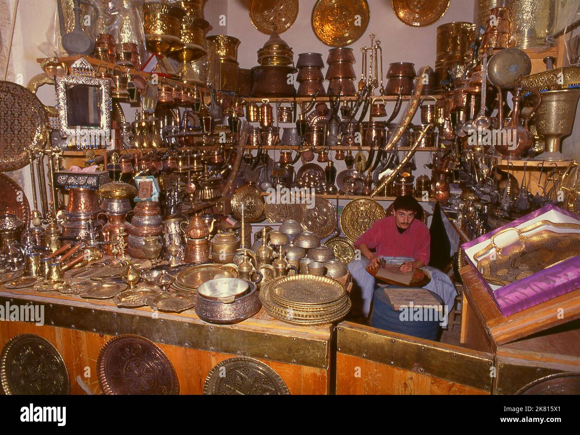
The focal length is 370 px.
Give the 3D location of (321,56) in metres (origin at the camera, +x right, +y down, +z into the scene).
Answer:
(0.43, -2.20, 5.13)

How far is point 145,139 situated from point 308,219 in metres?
2.39

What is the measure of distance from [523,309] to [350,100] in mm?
4183

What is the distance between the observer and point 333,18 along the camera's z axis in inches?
213

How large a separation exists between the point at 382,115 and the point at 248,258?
3.54 metres

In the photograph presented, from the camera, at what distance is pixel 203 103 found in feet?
14.6

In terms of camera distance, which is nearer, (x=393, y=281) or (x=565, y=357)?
(x=565, y=357)

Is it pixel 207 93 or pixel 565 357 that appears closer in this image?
pixel 565 357

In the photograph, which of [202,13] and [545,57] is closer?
[545,57]

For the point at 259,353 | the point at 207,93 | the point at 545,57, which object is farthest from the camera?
the point at 207,93

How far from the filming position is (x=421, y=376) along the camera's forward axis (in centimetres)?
149

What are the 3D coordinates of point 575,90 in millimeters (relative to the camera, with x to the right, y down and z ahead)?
(1662, -738, 2179)

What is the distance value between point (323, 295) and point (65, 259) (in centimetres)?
166

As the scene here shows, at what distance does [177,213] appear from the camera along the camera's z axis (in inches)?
112

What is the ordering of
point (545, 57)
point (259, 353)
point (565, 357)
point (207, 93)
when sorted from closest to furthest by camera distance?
point (565, 357) → point (259, 353) → point (545, 57) → point (207, 93)

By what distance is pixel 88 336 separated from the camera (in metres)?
1.88

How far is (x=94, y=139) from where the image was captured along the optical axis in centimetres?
284

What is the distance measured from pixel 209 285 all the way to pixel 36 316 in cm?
93

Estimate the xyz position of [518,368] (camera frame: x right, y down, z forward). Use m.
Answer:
(0.79, 0.52, 1.30)

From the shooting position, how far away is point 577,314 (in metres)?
1.23

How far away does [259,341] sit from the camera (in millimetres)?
1624

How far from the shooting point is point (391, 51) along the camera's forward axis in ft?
17.3
